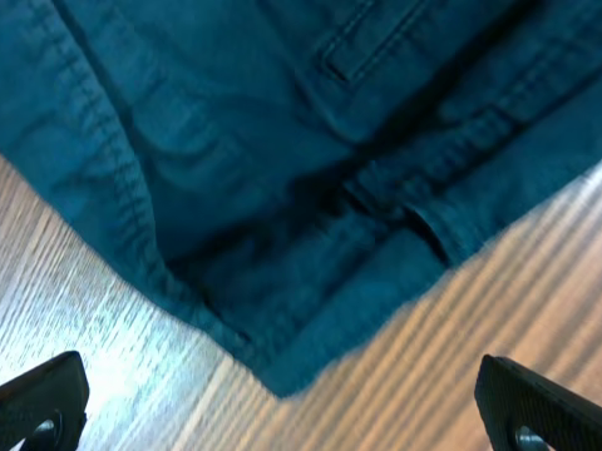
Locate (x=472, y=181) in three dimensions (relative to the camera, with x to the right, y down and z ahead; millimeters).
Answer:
(44, -11, 105)

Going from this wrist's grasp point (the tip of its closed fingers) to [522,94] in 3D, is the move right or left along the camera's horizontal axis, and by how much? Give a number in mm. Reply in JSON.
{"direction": "right", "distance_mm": 62}

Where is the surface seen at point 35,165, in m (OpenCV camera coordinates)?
(-0.088, -0.020, 0.132)

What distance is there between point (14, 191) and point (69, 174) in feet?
0.12

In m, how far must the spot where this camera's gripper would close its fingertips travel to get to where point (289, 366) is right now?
0.02

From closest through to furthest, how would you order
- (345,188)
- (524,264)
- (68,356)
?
(68,356) < (345,188) < (524,264)

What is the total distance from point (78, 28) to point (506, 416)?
156 mm

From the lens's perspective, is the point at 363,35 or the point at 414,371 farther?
the point at 414,371

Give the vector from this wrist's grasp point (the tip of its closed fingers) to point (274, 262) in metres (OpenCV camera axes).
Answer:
(-0.005, -0.025, 0.015)

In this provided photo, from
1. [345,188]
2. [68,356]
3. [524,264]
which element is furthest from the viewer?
[524,264]

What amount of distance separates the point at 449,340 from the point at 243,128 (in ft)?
0.40

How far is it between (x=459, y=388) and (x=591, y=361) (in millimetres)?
58

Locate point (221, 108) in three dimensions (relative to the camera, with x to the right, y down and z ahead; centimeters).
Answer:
(-2.7, -3.9, 13.5)

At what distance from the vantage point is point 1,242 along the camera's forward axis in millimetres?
154

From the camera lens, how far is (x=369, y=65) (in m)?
0.13

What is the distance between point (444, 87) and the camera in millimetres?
121

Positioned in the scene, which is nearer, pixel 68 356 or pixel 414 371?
pixel 68 356

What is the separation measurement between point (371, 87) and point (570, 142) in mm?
57

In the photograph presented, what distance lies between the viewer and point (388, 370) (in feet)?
0.57

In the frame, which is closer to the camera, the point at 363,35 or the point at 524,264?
the point at 363,35

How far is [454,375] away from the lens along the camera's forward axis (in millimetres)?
177

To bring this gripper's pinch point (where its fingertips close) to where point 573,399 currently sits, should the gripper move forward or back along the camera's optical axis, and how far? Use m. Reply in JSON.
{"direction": "back", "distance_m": 0.024}

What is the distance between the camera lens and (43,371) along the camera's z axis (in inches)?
3.07

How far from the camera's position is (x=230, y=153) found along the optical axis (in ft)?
0.44

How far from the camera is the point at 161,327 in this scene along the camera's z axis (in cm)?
16.6

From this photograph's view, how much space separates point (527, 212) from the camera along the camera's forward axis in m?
0.11

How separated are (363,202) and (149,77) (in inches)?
3.19
